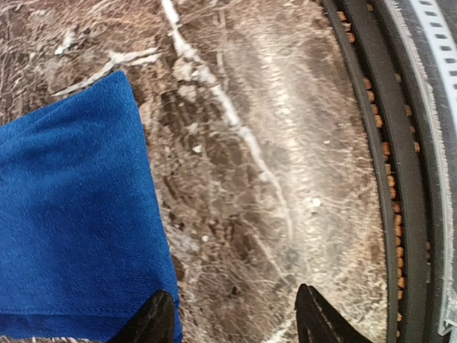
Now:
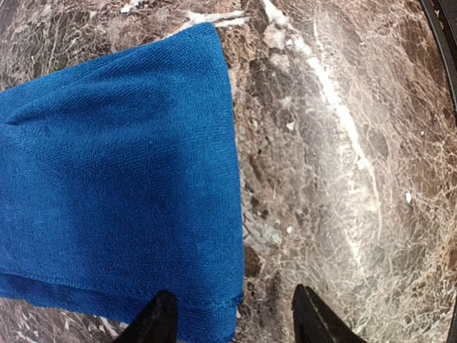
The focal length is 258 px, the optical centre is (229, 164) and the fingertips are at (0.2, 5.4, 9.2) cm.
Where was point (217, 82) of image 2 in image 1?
[129, 125]
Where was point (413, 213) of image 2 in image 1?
[323, 216]
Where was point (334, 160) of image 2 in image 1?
[239, 176]
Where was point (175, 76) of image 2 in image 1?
[97, 122]
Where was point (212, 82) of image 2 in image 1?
[125, 125]
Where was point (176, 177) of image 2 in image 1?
[104, 210]
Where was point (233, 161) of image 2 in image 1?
[148, 191]
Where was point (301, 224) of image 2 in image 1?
[214, 233]
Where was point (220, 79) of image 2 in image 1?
[132, 122]
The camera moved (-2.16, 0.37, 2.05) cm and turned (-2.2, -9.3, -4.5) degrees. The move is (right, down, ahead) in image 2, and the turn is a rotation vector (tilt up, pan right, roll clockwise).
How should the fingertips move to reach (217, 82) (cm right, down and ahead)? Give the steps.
Same point in image 1: (129, 125)
Lens distortion: too large to triangulate
Estimated depth ≈ 10.7 cm
Right of the camera = (x - centre x) * depth / focal length = (217 - 229) * 10.7 / 258 = -0.5 cm
Down from the camera = (y - centre y) * depth / focal length = (82 - 164) * 10.7 / 258 = -3.4 cm
Offset = (right, down, depth) - fingertips = (-0.5, -3.4, 10.7) - (0.2, 5.4, 9.2) = (-0.7, -8.8, 1.5) cm
Would the fingertips close on that exact spot? no
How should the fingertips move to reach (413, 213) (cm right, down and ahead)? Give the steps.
Same point in image 1: (323, 216)
Lens distortion: too large to triangulate
Estimated depth ≈ 10.6 cm
Right of the camera ≈ 9.3 cm
Down from the camera ≈ 2.5 cm
Offset = (right, down, depth) - fingertips = (9.3, 2.5, 10.6) - (0.2, 5.4, 9.2) = (9.1, -2.9, 1.4) cm
Would the fingertips close on that exact spot? no
